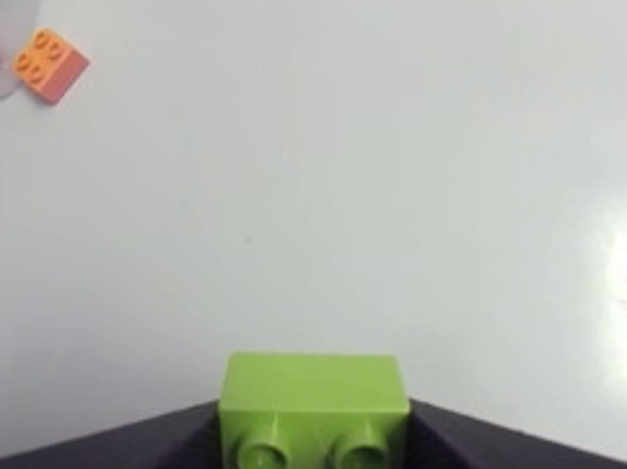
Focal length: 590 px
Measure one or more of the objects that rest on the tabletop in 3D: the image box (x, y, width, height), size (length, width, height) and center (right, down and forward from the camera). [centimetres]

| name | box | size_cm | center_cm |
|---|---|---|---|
| orange toy block | [13, 29, 75, 75] | [3.4, 3.3, 2.3] | [-14.8, -9.5, 30.3] |

